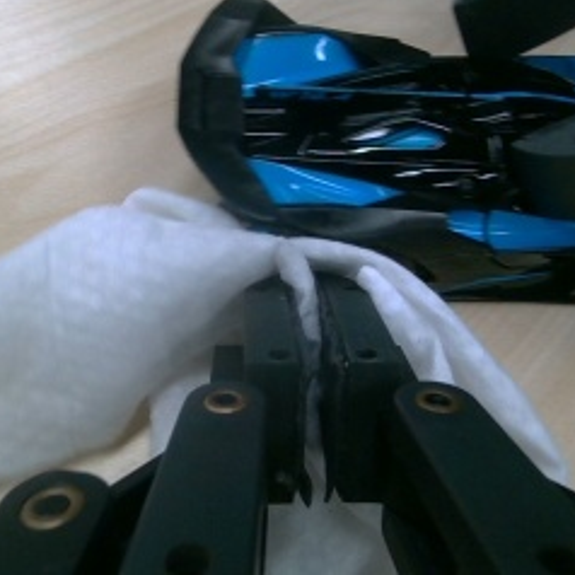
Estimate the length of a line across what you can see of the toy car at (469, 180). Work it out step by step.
Actual size ≈ 5.7 cm
Opposite edges: (451, 298), (489, 60)
Size in the image = √((489 − 451)² + (298 − 60)²) = 241 px
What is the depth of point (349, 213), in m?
0.101
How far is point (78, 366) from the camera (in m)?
0.080
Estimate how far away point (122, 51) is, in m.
0.160
